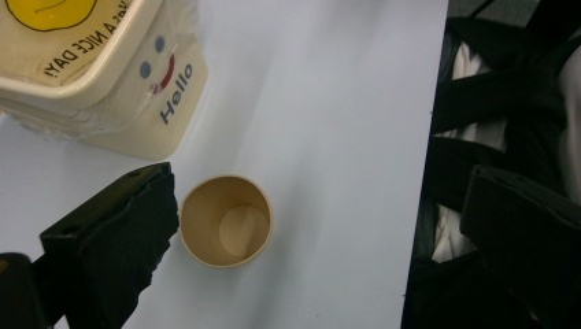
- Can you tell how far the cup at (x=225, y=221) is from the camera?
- The cup at (x=225, y=221) has a depth from the camera of 31 cm.
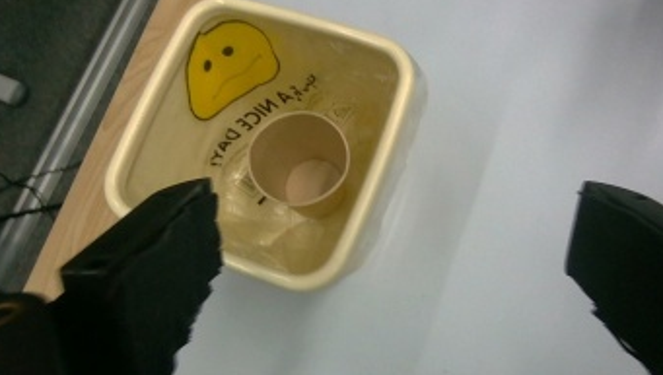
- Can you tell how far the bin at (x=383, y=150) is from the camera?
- The bin at (x=383, y=150) has a depth from the camera of 24 cm.
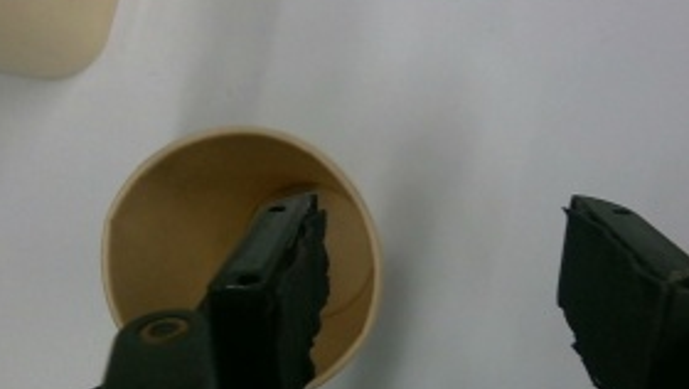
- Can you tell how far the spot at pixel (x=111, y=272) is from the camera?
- The spot at pixel (x=111, y=272) has a depth from the camera of 15 cm.
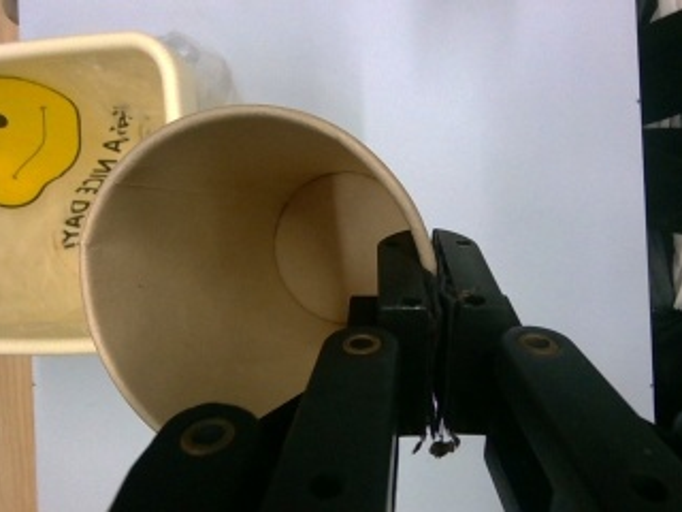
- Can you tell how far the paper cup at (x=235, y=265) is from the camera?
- The paper cup at (x=235, y=265) has a depth from the camera of 17 cm.
